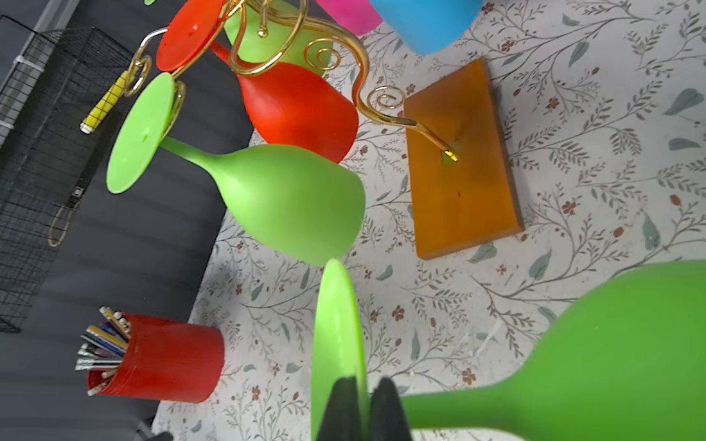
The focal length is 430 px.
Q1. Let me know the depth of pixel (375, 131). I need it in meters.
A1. It's 0.634 m away.

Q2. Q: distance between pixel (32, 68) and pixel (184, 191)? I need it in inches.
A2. It's about 12.0 in.

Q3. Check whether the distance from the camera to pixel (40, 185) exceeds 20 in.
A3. yes

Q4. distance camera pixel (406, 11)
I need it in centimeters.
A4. I'd estimate 30.3 cm.

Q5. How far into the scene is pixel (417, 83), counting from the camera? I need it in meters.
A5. 0.601 m.

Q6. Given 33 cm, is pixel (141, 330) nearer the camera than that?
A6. no

